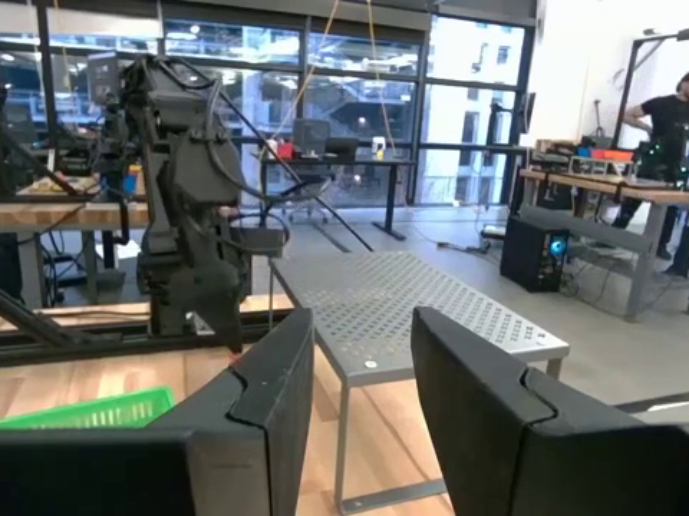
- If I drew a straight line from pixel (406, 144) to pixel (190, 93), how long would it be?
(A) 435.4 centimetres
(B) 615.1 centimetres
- (A)
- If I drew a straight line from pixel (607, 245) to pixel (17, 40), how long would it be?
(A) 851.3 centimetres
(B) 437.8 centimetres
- (B)
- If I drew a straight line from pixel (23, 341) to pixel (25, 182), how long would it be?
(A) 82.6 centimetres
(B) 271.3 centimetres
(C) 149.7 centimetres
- (C)
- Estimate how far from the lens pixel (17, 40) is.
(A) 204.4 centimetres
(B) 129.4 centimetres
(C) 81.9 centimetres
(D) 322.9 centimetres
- (D)
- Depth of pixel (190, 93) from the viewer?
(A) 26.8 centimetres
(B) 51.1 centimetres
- (B)
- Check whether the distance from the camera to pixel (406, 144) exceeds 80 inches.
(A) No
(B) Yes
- (B)
